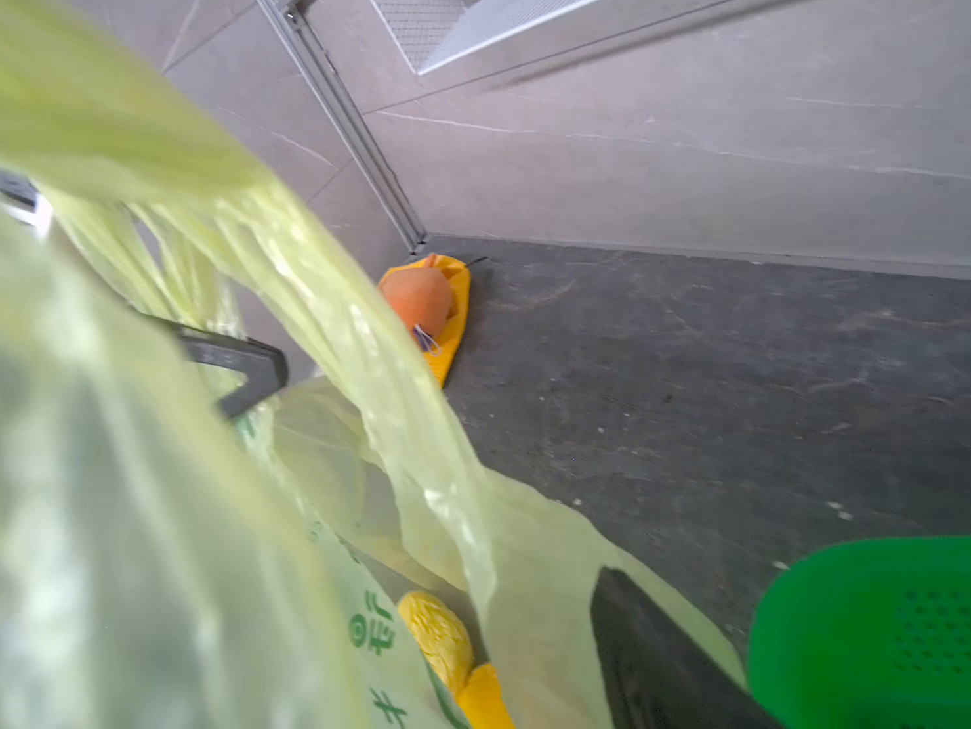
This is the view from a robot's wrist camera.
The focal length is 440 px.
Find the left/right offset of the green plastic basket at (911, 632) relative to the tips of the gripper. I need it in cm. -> 22.5 cm right
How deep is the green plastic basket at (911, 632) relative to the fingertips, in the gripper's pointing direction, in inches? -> ~2.6 in
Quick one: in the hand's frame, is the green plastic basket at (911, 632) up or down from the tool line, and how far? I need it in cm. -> 11.9 cm down
